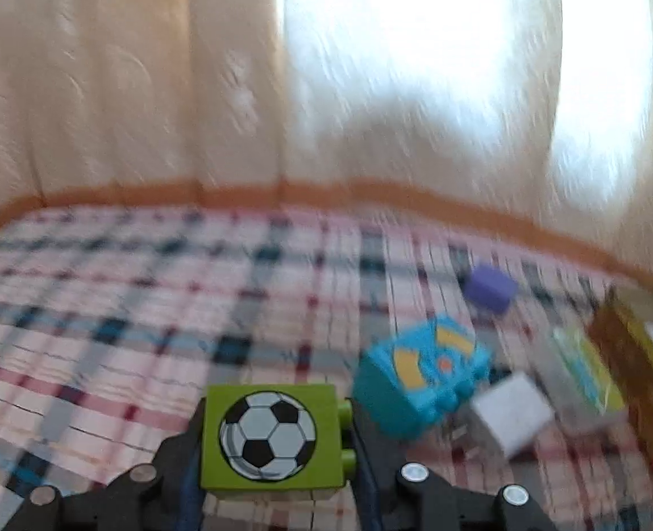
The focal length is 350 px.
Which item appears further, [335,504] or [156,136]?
[156,136]

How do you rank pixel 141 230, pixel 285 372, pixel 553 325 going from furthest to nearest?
pixel 141 230 → pixel 553 325 → pixel 285 372

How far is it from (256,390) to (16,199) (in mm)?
460

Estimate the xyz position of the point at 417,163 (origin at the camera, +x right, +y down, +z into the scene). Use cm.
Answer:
(9.4, -10.6, 33.9)

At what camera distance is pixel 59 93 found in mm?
255

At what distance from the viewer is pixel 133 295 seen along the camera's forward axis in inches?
8.57

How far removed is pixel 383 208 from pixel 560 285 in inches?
8.05

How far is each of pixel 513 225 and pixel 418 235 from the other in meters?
0.121

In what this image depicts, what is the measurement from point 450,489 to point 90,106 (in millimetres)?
405

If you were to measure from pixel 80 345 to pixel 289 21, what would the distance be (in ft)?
0.932

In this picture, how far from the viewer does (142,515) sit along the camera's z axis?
0.173 ft

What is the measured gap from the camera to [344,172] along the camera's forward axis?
336 millimetres

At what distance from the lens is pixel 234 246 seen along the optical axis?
28.3cm

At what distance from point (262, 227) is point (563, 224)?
33.5cm

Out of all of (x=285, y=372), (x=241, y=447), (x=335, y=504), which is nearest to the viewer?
(x=241, y=447)

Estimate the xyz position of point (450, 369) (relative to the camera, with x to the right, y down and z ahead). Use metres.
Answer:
(0.059, 0.047, 0.151)

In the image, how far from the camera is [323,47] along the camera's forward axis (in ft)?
0.814

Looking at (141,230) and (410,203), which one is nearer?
(141,230)

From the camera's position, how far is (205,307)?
0.215 m

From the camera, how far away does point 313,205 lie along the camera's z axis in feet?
1.117

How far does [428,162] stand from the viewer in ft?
1.095

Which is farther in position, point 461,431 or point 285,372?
point 285,372

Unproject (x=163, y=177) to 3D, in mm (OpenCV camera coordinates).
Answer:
(-165, -98, 329)
